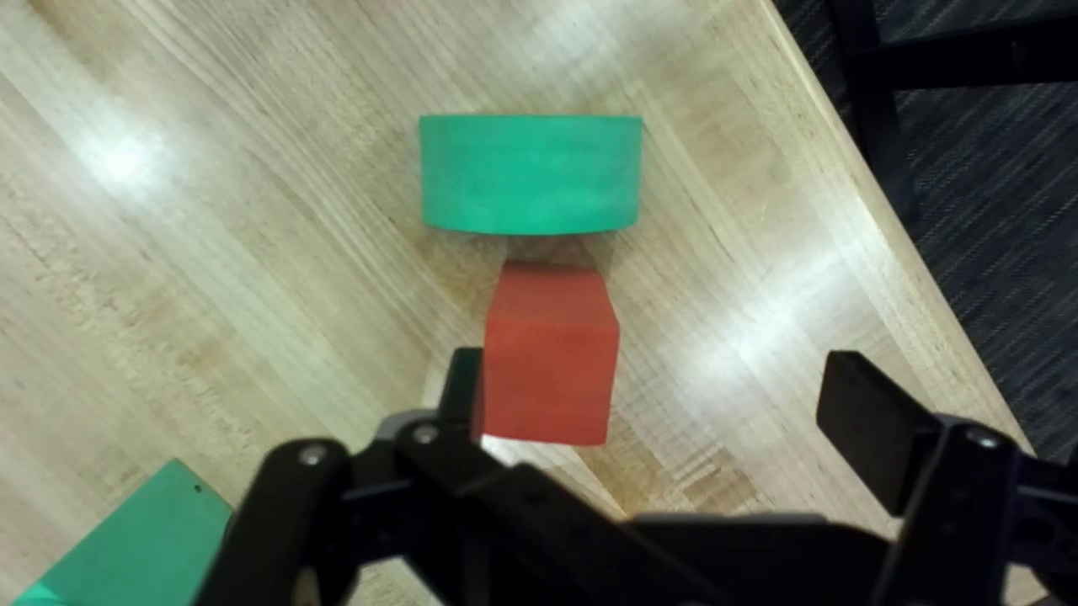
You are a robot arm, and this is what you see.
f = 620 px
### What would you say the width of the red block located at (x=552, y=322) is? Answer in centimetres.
roughly 3.6 cm

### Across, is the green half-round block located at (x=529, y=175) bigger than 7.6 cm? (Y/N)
N

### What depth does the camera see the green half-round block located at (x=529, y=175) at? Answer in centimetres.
roughly 19.5 cm

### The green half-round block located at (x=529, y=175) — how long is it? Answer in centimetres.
roughly 7.6 cm

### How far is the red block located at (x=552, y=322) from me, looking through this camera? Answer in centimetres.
roughly 16.9 cm

